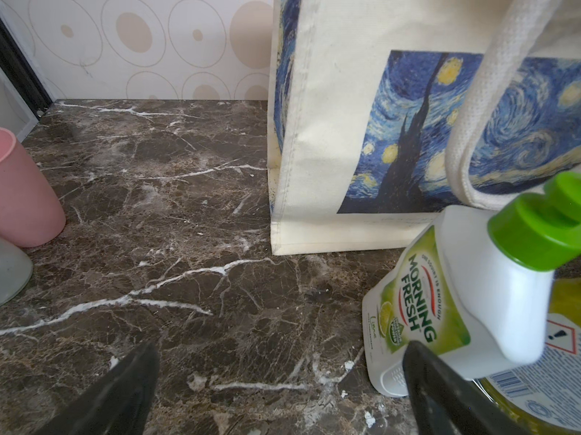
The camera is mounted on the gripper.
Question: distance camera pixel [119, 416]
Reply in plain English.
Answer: The z-distance from the camera to pixel [119, 416] is 2.9 inches.

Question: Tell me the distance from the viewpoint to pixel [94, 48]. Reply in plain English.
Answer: From the viewpoint of this photo, pixel [94, 48] is 17.2 inches away.

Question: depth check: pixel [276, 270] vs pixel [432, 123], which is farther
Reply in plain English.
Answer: When pixel [276, 270] and pixel [432, 123] are compared by camera distance, the farther is pixel [276, 270].

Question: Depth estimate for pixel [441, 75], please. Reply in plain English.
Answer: From the lens, pixel [441, 75] is about 6.7 inches away.

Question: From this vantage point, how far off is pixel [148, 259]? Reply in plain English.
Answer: From the look of it, pixel [148, 259] is 10.8 inches from the camera.

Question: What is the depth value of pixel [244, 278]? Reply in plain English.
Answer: In camera coordinates, pixel [244, 278] has a depth of 10.7 inches.

